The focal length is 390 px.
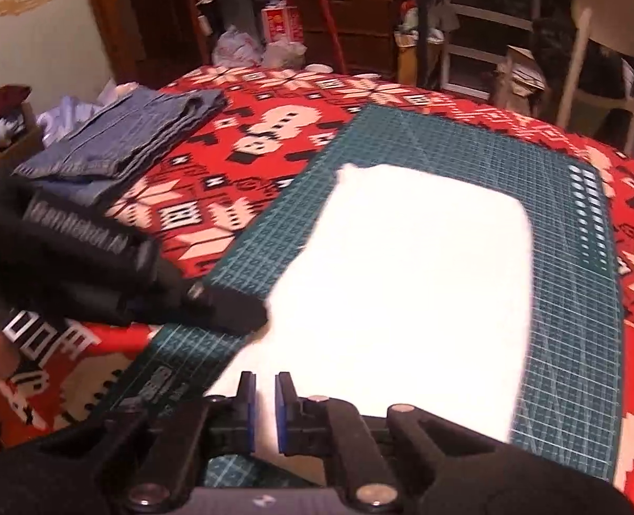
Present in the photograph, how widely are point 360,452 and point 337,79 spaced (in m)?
0.548

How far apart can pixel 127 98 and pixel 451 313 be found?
0.494 m

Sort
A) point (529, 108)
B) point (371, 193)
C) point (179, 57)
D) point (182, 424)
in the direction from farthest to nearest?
1. point (179, 57)
2. point (529, 108)
3. point (371, 193)
4. point (182, 424)

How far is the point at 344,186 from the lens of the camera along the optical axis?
9.91 inches

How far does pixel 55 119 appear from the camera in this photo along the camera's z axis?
1.085 metres

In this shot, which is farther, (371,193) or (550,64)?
(550,64)

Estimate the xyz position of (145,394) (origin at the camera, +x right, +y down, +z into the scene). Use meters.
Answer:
(-0.098, 0.079, 0.200)

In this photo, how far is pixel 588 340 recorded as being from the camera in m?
0.211

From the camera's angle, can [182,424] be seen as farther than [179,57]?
No

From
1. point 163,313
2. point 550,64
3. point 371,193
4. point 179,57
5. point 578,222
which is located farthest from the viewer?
point 179,57

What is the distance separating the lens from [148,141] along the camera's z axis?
1.201 feet

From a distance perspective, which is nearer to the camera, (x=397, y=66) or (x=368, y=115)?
(x=368, y=115)

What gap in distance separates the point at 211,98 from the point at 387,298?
1.214ft

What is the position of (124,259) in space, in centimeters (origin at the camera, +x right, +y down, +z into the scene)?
(-6.2, 0.0, 11.6)

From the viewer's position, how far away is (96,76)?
4.616 ft

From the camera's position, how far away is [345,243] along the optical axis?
220mm

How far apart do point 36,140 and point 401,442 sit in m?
1.322

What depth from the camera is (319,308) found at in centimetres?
19.4

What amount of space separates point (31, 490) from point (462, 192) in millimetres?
260

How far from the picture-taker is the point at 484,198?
241 mm

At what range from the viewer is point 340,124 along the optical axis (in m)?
0.420

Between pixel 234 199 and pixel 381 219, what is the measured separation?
150 mm

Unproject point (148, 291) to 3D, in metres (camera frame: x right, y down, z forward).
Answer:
(-0.061, 0.012, 0.131)
